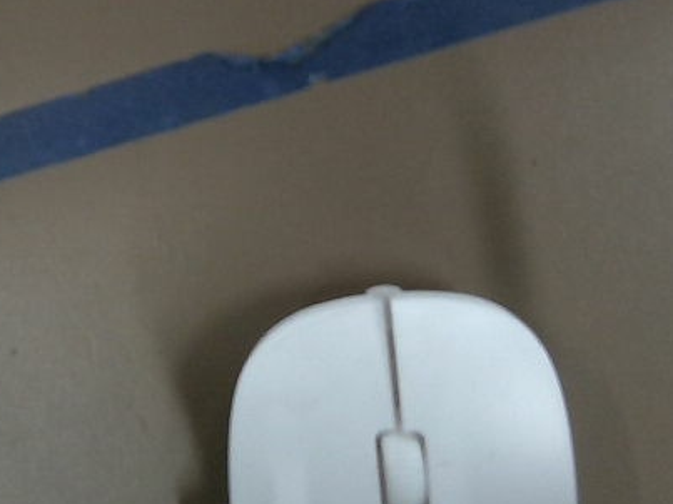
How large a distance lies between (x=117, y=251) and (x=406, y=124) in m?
0.054

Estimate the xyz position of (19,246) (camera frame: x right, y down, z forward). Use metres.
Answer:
(-0.055, -0.001, 0.133)

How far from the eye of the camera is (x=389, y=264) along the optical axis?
0.136m

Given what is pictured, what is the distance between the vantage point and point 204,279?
13.6 centimetres

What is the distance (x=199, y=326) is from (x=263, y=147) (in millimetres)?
34

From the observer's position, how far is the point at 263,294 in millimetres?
137

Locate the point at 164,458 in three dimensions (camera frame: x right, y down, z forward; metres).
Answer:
(-0.033, 0.039, 0.145)

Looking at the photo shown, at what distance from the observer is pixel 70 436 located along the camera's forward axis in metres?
0.143

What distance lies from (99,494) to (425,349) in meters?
0.072

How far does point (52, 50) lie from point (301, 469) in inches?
3.08

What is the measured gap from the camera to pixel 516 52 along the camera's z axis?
12.7cm

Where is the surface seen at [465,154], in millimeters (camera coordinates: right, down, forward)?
(22, -16, 131)

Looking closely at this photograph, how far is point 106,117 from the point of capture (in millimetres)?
128

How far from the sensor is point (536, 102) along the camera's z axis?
12.9 cm

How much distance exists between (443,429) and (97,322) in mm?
64

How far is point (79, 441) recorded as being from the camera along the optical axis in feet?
0.471

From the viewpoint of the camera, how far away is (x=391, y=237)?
0.134 m
